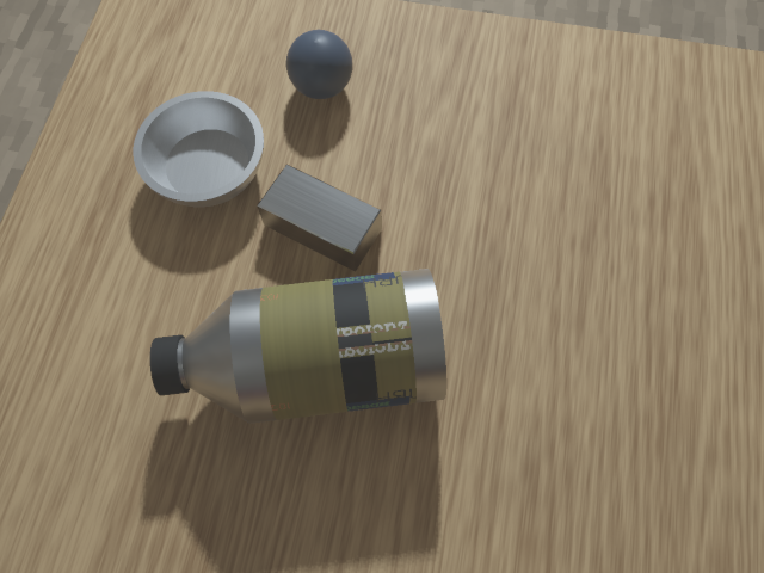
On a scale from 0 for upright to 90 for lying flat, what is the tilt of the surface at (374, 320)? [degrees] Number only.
88

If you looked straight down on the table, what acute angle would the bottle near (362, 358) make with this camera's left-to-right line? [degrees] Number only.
7

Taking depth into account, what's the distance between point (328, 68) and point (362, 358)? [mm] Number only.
198

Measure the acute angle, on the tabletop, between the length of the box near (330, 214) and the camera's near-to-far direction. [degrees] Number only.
60

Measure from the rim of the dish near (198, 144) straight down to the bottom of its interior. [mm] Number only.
22

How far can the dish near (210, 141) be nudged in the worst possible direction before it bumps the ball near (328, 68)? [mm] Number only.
35

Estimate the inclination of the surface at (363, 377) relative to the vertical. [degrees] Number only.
42

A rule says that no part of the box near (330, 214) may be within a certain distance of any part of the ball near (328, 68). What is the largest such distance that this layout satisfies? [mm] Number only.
57

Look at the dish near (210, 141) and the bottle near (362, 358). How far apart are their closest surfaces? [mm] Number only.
68

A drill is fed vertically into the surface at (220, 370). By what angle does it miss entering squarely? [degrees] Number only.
45

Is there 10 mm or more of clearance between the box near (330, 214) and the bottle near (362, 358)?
yes

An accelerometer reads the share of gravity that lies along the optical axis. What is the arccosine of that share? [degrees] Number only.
23

